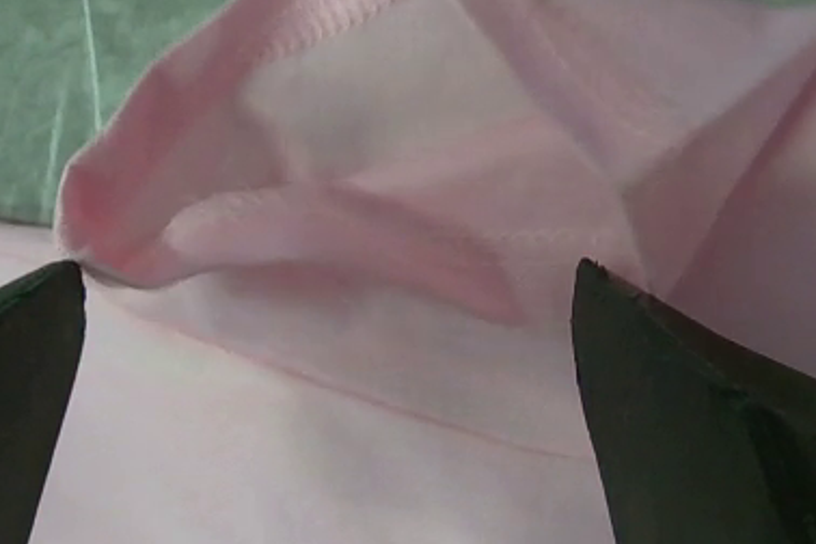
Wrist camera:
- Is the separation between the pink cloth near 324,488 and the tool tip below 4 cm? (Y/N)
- N
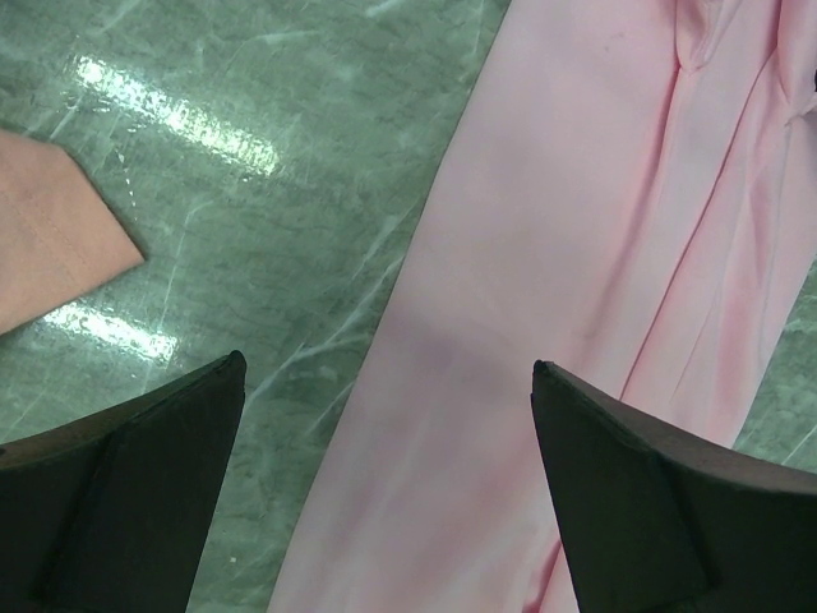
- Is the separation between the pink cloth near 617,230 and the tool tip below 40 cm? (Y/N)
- Y
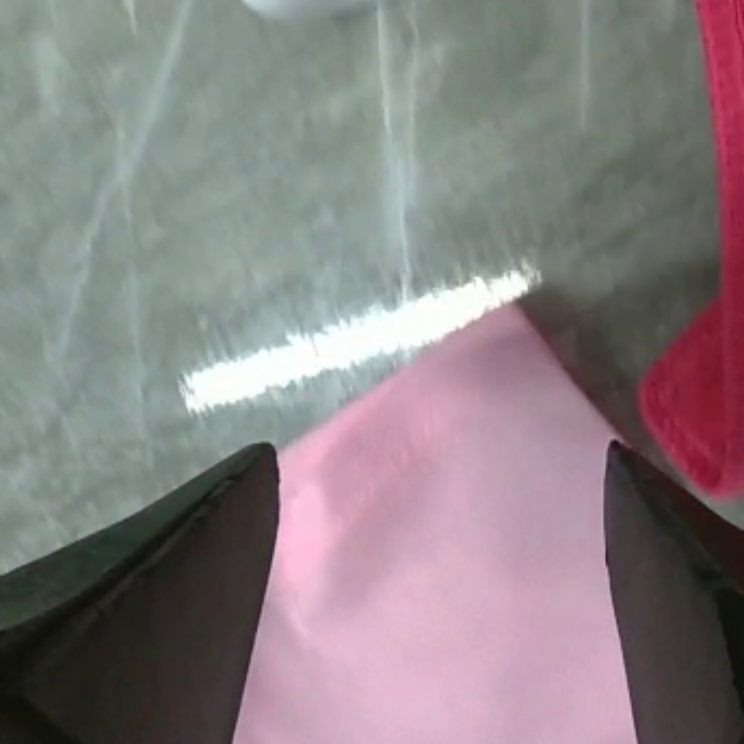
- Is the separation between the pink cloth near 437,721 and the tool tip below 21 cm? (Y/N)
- Y
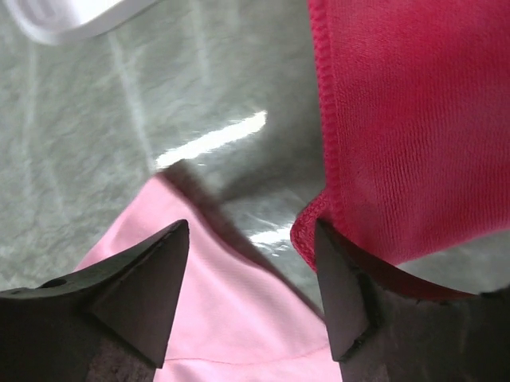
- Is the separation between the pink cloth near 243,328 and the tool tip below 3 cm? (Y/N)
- N
